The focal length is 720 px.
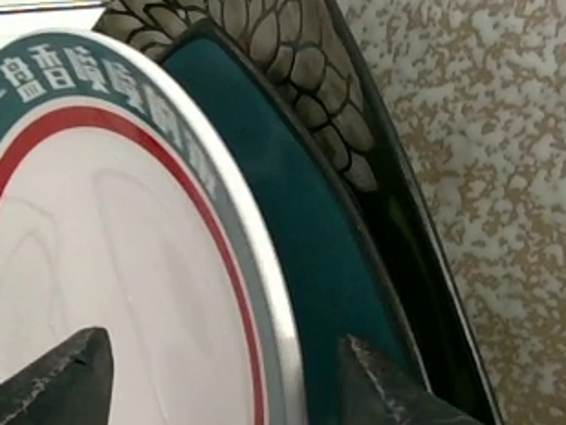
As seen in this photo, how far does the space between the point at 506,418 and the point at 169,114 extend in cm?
13.4

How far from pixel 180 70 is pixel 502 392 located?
0.14 metres

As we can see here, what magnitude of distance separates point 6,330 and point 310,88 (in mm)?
132

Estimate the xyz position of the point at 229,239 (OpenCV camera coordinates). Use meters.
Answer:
(-0.012, 0.006, 0.159)

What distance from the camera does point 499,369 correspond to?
214 millimetres

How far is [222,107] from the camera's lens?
205 mm

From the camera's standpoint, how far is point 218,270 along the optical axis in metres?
0.17

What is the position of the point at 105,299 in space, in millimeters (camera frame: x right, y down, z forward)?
(-52, 25, 205)

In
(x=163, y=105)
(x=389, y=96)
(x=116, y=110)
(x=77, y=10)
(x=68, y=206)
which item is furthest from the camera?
(x=77, y=10)

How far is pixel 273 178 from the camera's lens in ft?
0.63

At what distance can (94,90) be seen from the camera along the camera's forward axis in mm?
190

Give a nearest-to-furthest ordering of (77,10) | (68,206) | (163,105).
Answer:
(163,105), (68,206), (77,10)

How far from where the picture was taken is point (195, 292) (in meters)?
0.18

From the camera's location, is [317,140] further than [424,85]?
No

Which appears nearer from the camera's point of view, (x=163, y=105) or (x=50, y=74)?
(x=163, y=105)

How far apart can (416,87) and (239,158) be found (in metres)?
0.07

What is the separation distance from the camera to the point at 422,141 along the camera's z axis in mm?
229

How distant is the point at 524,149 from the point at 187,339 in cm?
10.7

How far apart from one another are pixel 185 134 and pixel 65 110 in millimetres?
59

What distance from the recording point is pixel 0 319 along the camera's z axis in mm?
241

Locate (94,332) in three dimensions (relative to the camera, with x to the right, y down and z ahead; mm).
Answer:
(-37, 24, 139)

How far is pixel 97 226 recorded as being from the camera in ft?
0.67

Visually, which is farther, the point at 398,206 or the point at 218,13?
the point at 218,13
